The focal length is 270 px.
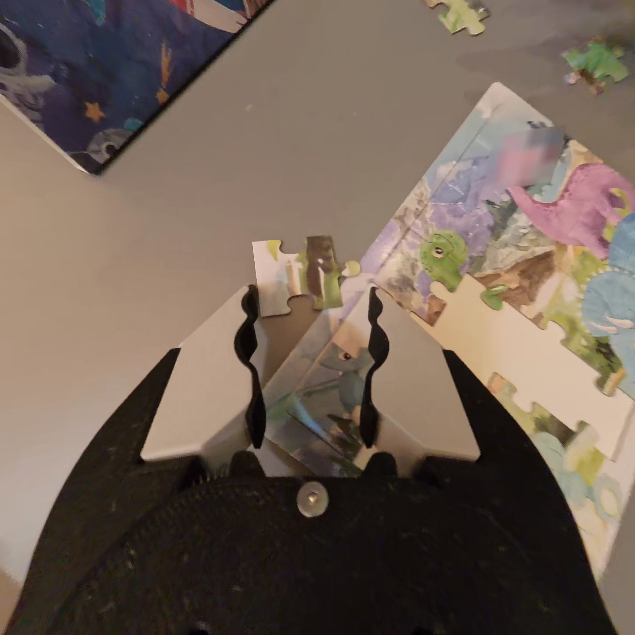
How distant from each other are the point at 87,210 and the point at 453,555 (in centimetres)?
20.5

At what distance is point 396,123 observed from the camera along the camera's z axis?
0.186m

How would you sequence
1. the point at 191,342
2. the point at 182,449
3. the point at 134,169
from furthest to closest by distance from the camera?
the point at 134,169
the point at 191,342
the point at 182,449

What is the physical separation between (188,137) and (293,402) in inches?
6.72

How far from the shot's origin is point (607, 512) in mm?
159

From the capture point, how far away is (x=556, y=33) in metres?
0.225

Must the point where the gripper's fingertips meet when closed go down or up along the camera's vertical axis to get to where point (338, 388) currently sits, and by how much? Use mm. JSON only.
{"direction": "down", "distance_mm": 54}

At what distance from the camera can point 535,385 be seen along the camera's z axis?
6.56 inches

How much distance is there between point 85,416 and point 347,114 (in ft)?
0.772

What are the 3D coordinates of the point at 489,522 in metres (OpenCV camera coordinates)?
(0.033, 0.039, 0.051)

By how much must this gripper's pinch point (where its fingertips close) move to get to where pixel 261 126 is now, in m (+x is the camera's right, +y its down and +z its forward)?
(-0.036, -0.109, 0.019)

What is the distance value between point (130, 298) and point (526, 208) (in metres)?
0.262

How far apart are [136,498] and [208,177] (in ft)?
0.536

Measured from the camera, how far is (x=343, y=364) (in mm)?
152

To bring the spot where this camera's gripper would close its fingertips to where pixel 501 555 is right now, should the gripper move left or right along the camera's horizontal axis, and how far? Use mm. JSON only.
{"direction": "right", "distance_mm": 30}

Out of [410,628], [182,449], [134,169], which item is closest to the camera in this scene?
[410,628]

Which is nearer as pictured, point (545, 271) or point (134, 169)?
point (134, 169)

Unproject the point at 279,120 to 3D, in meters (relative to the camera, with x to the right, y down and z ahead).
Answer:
(-0.025, -0.128, 0.174)

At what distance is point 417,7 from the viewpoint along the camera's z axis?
0.208 meters

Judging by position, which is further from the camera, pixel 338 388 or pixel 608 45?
pixel 608 45

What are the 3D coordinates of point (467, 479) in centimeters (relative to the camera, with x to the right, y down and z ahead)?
(3.2, 3.5, 5.7)

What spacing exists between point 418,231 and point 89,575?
0.635ft

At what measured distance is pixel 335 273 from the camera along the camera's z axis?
0.161 metres

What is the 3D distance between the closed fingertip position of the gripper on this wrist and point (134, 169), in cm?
12.8

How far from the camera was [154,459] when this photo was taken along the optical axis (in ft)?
0.198

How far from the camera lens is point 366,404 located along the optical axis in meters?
0.079

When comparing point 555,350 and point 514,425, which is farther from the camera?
point 555,350
